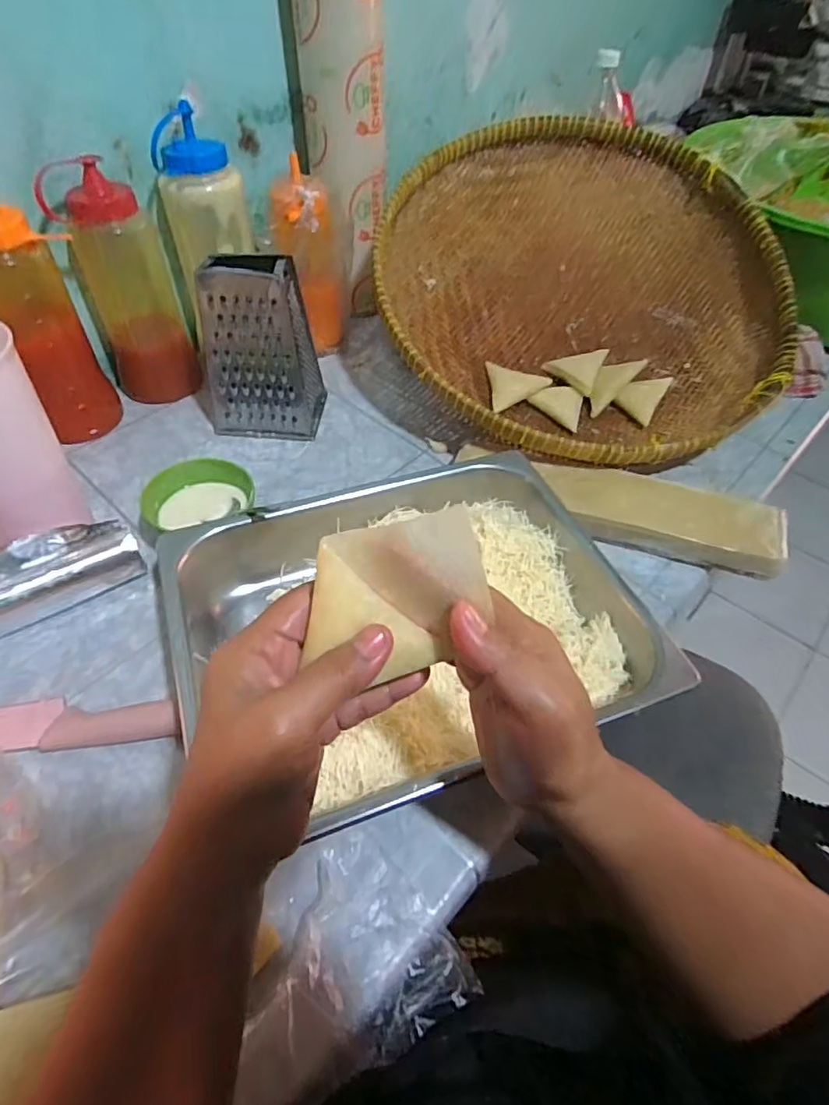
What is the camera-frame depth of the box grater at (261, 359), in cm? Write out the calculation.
Edges: (255, 254), (266, 437)
True size parallel to the image plane ≈ 18.4 cm
Size in pixels = √((266 - 255)² + (437 - 254)²) = 183 px
Focal length ≈ 590 px
Distance = focal length × true size / size in pixels = 590 × 18.4 / 183 = 59.3 cm
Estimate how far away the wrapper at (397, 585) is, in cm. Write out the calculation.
Edges: (310, 606), (492, 605)
True size parallel to the image plane ≈ 7.9 cm
Size in pixels = √((492 - 310)² + (606 - 605)²) = 182 px
Distance = focal length × true size / size in pixels = 590 × 7.9 / 182 = 25.6 cm
